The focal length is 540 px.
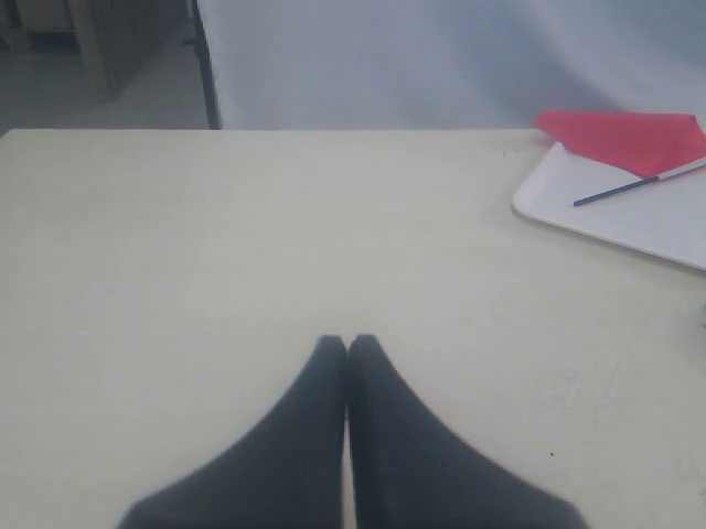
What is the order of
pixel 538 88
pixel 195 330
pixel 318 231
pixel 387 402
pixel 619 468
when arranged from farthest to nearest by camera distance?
pixel 538 88 → pixel 318 231 → pixel 195 330 → pixel 619 468 → pixel 387 402

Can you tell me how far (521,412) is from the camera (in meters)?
0.322

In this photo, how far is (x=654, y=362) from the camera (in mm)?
356

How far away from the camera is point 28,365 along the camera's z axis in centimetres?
35.1

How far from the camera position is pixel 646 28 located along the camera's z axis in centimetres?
68.2

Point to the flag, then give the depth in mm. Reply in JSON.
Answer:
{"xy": [628, 136], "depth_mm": 586}

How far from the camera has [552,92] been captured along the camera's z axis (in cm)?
74.4

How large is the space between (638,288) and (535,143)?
272 millimetres

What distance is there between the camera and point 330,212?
1.667ft

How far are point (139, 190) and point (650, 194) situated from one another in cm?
49.8

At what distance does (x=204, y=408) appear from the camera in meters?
0.324

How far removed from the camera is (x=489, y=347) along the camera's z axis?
36.6 cm

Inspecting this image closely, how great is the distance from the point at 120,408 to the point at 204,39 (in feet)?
1.885

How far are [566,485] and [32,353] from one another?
33.4cm

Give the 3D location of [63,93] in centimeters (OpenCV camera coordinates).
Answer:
(-139.3, -71.3, 265.8)

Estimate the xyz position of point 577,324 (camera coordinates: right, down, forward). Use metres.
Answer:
(0.159, 0.059, 0.384)

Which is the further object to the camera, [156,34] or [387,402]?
[156,34]

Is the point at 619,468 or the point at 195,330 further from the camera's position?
the point at 195,330
